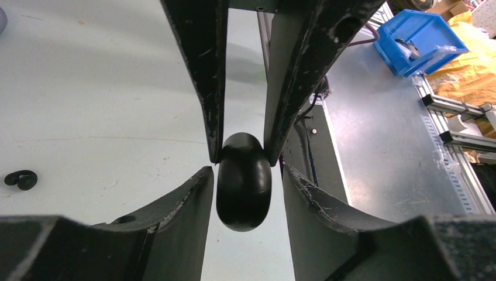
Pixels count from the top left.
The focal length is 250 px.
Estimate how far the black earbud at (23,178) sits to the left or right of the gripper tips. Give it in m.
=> Left: 0.246m
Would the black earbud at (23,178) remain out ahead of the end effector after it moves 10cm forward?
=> No
